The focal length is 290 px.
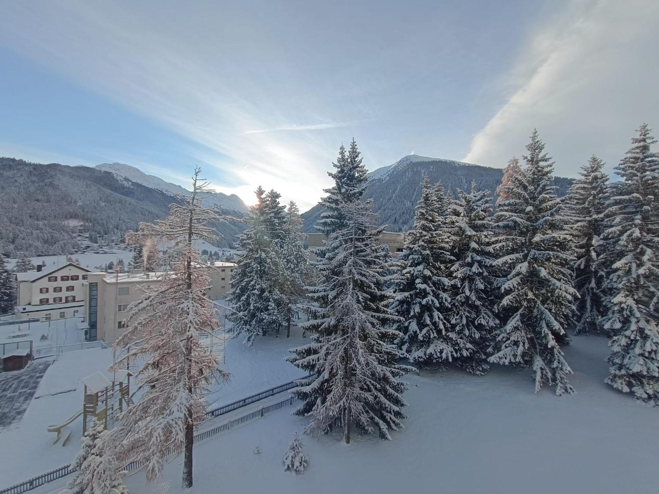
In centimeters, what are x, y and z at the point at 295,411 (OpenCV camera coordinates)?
(-184, 879, 1571)

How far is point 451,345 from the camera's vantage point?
19.4 metres

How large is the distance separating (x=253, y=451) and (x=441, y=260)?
53.0 feet

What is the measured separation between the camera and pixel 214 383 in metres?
23.1

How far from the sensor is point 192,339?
11117 mm

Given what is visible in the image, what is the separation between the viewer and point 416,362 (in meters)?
20.0

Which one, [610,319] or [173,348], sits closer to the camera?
[173,348]

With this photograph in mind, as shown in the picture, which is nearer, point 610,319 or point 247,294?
point 610,319

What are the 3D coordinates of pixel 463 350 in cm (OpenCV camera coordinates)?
(865, 667, 1897)

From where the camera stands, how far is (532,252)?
17625 mm

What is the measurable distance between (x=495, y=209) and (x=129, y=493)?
27471mm

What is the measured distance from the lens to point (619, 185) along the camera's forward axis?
1895 cm

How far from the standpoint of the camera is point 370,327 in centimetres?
1298

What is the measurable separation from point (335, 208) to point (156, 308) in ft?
32.4

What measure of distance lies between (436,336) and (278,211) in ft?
68.8

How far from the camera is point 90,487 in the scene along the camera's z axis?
32.1ft

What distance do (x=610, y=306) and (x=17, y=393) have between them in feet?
140

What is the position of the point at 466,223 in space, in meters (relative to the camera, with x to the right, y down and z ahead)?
(9.79, -1.67, 21.05)

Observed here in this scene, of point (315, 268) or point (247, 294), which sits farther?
point (247, 294)

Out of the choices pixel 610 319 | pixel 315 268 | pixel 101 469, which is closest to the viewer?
pixel 101 469

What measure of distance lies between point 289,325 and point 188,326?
2080cm

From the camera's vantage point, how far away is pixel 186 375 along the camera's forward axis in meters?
11.1

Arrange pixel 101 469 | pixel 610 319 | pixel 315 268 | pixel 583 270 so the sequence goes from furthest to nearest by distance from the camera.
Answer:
pixel 583 270 > pixel 610 319 > pixel 315 268 > pixel 101 469
